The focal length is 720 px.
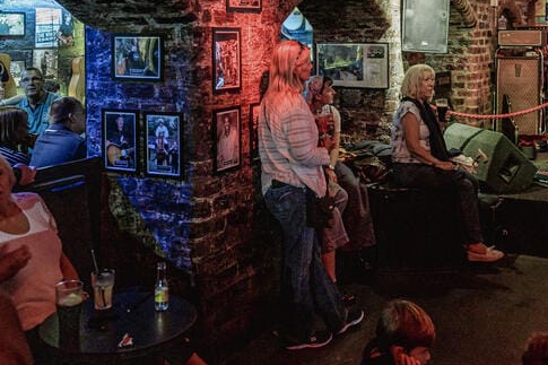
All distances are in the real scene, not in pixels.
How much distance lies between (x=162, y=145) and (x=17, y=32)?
5.99 m

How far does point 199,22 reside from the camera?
456 centimetres

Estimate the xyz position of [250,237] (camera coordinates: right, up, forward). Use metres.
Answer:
(-0.16, -0.39, 5.23)

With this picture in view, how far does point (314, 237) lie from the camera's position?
4738mm

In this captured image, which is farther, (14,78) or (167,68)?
(14,78)

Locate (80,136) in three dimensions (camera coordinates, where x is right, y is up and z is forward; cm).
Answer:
(-131, 32, 506)

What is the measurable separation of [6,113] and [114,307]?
1.46 meters

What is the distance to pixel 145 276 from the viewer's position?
4952 mm

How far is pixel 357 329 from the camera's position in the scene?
196 inches

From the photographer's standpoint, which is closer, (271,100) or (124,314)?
(124,314)

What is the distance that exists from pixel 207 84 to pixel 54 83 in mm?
6524

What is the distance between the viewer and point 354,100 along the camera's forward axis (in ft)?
25.6

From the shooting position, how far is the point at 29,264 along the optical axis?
3172mm

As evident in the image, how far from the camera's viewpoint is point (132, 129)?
4849 mm

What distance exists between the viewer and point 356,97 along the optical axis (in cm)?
780

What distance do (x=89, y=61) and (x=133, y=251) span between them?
4.34 ft

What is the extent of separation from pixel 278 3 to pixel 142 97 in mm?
1304

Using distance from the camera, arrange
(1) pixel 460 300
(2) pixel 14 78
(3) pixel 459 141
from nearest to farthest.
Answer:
(1) pixel 460 300
(3) pixel 459 141
(2) pixel 14 78

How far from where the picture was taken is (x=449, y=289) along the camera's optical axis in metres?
5.62

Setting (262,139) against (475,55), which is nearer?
(262,139)

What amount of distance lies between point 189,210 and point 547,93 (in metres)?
10.0

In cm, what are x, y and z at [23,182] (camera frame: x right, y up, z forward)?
(-115, 0, 346)

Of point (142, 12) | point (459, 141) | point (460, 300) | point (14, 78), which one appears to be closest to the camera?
point (142, 12)
